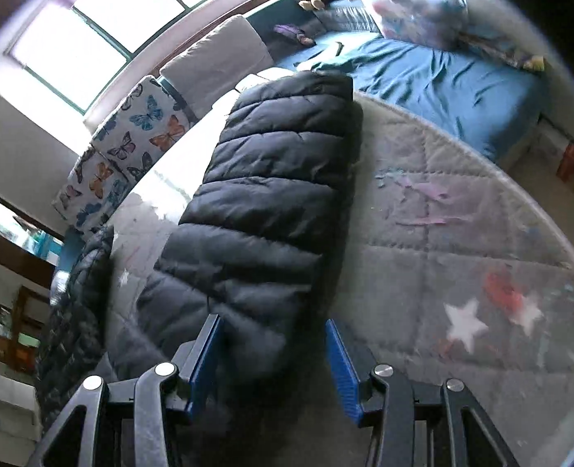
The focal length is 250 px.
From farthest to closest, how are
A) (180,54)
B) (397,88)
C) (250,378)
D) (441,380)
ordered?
1. (180,54)
2. (397,88)
3. (250,378)
4. (441,380)

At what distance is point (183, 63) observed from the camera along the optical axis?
116.9cm

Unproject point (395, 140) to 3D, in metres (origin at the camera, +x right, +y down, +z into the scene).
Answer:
(0.077, -0.066, 0.158)

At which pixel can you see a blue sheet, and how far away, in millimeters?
[449, 76], 492 millimeters

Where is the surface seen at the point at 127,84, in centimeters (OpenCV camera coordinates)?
(-134.0, -133.5, 157.8)

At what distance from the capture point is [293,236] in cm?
13.8

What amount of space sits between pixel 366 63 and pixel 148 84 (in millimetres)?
1229

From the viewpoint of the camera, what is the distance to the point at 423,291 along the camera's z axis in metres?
0.106

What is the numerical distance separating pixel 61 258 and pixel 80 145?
88.4 centimetres

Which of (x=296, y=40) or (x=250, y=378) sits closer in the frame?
(x=250, y=378)

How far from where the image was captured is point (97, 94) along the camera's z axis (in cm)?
158.6

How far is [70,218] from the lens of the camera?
4.324 feet

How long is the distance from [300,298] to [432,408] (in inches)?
3.14

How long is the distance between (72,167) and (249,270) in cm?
203.2

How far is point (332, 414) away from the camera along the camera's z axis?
0.321 feet

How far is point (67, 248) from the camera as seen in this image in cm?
126.1

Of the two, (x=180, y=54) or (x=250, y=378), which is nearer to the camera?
(x=250, y=378)

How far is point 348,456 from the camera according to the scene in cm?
8.2
